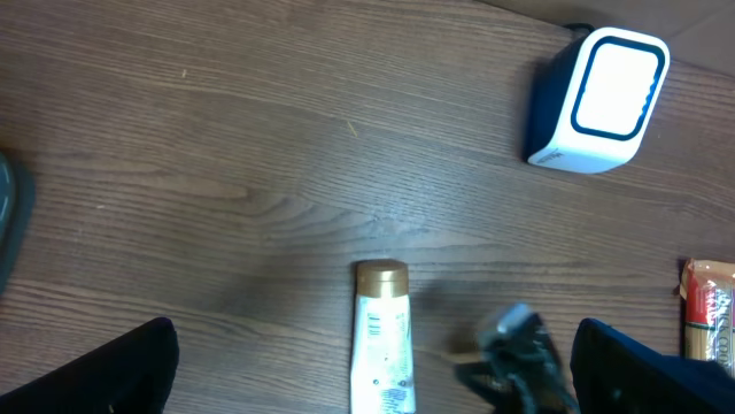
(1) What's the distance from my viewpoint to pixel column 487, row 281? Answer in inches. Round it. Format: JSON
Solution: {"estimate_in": 16}
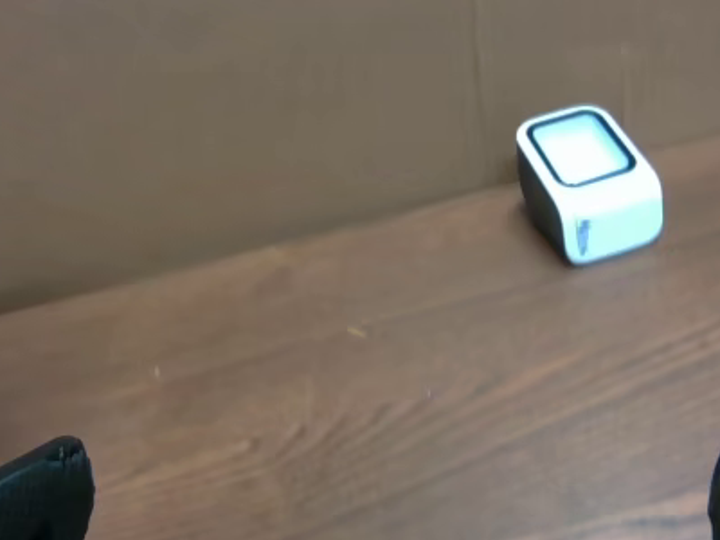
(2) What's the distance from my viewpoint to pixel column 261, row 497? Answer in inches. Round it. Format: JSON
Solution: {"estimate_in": 15}
